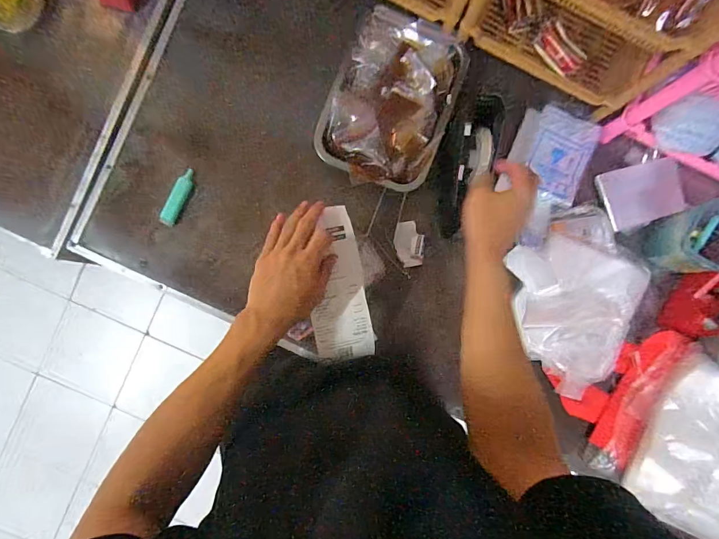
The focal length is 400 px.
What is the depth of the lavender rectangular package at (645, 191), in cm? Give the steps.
Opposite edges: (603, 206), (681, 182)
Physical span ≈ 13.9 cm
Span in the image = sqrt((681 - 603)^2 + (206 - 182)^2) = 82 px
Depth = focal length * physical span / span in the image = 400 * 13.9 / 82 = 67.8 cm
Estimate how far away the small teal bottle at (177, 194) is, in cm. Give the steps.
Opposite edges: (192, 169), (164, 225)
Physical span ≈ 10.5 cm
Span in the image = sqrt((192 - 164)^2 + (225 - 169)^2) = 63 px
Depth = focal length * physical span / span in the image = 400 * 10.5 / 63 = 66.7 cm
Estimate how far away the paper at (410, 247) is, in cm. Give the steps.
Opposite edges: (408, 220), (408, 268)
Physical span ≈ 8.2 cm
Span in the image = 268 - 220 = 48 px
Depth = focal length * physical span / span in the image = 400 * 8.2 / 48 = 68.3 cm
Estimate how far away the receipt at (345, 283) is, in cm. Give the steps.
Opposite edges: (326, 207), (353, 359)
Physical span ≈ 20.8 cm
Span in the image = sqrt((353 - 326)^2 + (359 - 207)^2) = 154 px
Depth = focal length * physical span / span in the image = 400 * 20.8 / 154 = 54.0 cm
